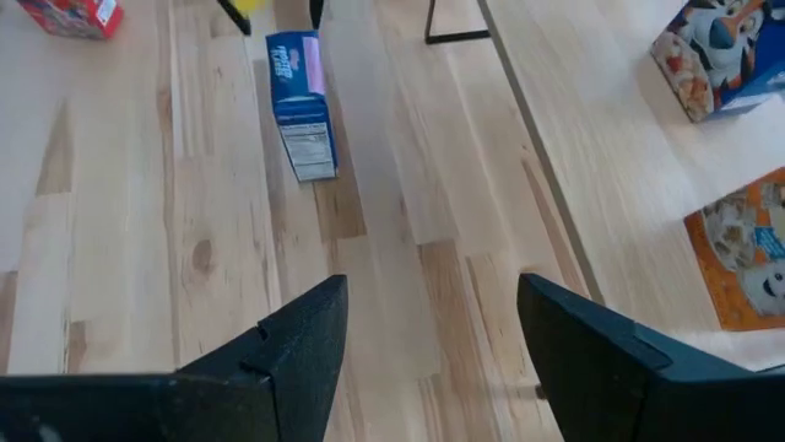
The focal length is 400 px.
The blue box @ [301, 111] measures 4 centimeters across.
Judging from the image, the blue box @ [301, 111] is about 13 centimeters long.
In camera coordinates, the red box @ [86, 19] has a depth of 42 centimeters.
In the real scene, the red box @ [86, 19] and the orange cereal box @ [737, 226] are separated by 60 centimeters, point to point.
